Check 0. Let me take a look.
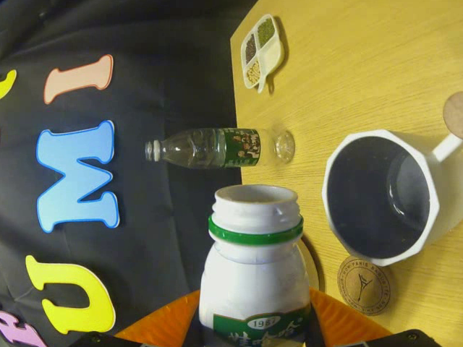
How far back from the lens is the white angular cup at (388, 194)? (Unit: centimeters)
14.5 centimeters
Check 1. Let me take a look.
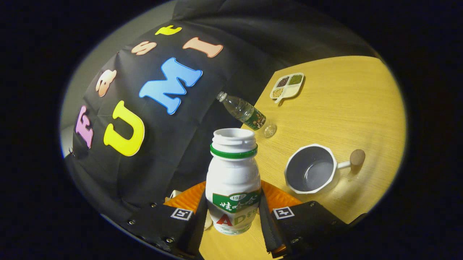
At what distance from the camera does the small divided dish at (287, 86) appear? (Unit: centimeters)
43.6 centimeters
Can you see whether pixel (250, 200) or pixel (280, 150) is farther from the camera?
pixel (280, 150)
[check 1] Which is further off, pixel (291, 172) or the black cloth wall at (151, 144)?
the black cloth wall at (151, 144)
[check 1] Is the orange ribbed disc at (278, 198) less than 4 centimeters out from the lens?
no
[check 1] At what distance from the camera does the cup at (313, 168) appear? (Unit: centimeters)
16.9 centimeters
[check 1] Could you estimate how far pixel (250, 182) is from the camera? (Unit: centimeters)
9.6 centimeters
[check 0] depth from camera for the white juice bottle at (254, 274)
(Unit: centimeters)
8.8 centimeters
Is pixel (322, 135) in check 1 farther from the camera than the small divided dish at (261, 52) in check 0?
no
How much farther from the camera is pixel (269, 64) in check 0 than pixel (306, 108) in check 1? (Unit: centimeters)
8.1 centimeters
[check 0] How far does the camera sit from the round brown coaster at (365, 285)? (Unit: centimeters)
19.0 centimeters
